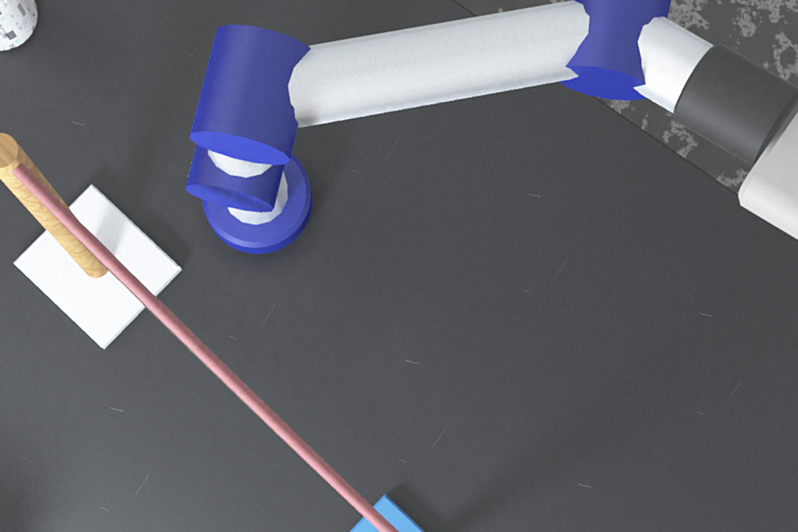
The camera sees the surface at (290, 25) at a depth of 1.75m.
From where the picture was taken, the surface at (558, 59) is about 1.38m away.
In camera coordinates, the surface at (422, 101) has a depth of 1.38m.
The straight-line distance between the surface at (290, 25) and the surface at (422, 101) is 0.41m.
